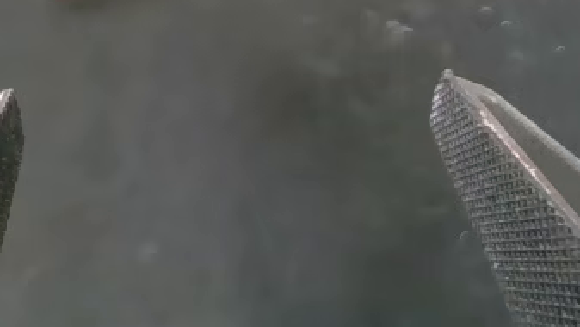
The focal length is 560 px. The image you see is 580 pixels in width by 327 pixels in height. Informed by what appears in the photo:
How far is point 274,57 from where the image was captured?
1.206 feet

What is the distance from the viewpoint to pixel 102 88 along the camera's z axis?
362 millimetres

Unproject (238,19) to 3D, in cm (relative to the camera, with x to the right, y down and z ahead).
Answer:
(-3.6, -9.8, 37.6)

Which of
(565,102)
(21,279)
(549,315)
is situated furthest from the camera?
(565,102)

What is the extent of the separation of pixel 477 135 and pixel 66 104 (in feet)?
1.011

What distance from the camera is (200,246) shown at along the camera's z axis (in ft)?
1.097

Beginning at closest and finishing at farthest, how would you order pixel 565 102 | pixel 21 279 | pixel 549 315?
pixel 549 315 < pixel 21 279 < pixel 565 102

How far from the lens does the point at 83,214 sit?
0.338 metres

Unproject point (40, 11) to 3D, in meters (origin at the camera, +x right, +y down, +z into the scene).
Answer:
(-0.184, -0.113, 0.380)

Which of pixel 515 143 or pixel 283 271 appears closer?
pixel 515 143

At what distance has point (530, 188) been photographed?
0.102 metres

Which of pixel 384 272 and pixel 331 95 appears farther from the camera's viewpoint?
pixel 331 95

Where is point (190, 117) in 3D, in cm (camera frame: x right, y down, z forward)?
(-6.5, -3.0, 35.6)

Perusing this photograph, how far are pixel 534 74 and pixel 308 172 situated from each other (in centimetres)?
14.9

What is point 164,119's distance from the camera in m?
0.356

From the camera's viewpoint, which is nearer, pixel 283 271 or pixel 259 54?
pixel 283 271

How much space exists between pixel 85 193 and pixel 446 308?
8.70 inches

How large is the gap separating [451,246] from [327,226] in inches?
2.68

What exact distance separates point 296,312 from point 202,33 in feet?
0.620

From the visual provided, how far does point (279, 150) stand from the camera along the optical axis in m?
0.351

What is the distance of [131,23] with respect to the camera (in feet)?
1.231

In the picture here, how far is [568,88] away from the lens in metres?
0.365

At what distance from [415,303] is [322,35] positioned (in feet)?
0.567
